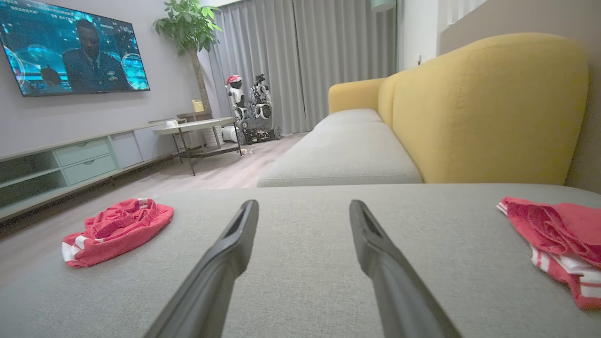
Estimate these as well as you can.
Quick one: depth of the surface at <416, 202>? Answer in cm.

42.4 cm.

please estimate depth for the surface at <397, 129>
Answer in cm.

135.4 cm.

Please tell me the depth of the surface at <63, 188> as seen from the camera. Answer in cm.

171.8 cm.

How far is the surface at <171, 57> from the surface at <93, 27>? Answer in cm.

105.9 cm.

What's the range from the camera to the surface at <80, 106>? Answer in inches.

78.7 in.

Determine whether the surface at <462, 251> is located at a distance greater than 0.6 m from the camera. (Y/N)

N.

